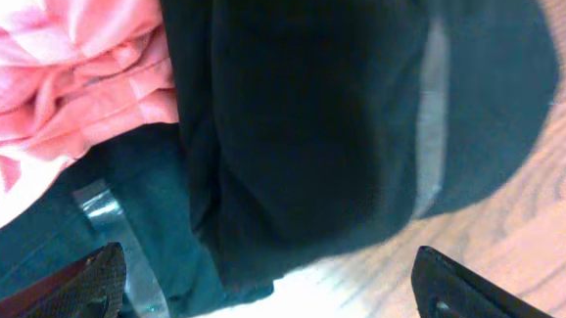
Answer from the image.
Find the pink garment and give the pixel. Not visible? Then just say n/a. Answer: column 67, row 68
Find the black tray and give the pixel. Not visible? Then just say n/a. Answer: n/a
